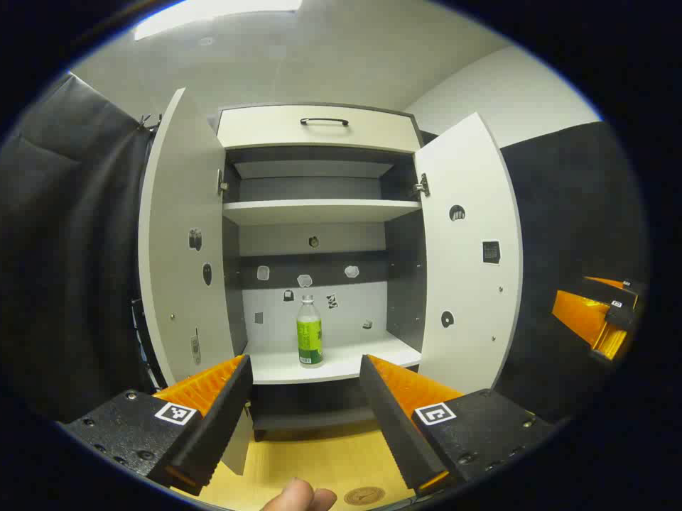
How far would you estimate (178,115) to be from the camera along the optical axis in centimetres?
17.7

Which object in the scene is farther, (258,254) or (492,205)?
(258,254)

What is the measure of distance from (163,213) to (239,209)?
0.270 m

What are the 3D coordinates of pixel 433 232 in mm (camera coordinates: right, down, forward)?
(213, -59, 488)

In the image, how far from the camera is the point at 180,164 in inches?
8.37

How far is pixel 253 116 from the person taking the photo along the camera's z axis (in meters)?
0.422

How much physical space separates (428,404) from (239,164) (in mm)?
660

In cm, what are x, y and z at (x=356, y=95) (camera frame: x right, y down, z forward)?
(21.6, -168.7, 162.0)

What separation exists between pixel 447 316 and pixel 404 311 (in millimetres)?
219

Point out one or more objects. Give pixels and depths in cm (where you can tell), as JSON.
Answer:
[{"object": "bottle", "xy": [309, 332], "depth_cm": 49.1}, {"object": "cabinet", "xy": [320, 128], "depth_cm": 45.7}, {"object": "coaster", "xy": [364, 495]}, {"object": "tabletop", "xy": [309, 461]}]

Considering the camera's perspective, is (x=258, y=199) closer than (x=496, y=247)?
No

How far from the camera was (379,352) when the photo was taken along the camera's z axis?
0.585m

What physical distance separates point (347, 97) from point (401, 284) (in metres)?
2.036

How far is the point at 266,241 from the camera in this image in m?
0.687

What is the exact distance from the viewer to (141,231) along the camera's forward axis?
0.509ft

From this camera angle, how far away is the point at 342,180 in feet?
2.437

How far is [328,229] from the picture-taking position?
2.394 ft
